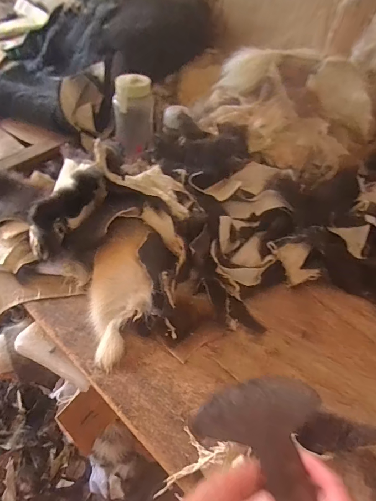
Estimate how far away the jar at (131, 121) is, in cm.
69.7
